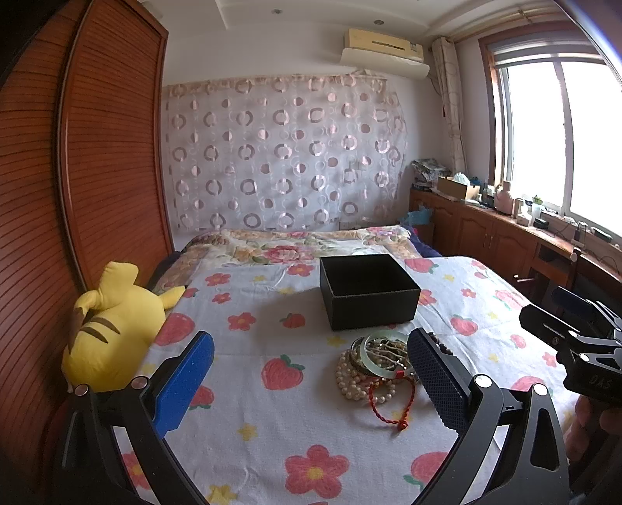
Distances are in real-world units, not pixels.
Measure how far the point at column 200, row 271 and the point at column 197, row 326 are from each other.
About 73 centimeters.
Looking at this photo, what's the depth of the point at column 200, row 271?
About 98 centimeters.
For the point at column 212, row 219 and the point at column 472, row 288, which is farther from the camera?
The point at column 212, row 219.
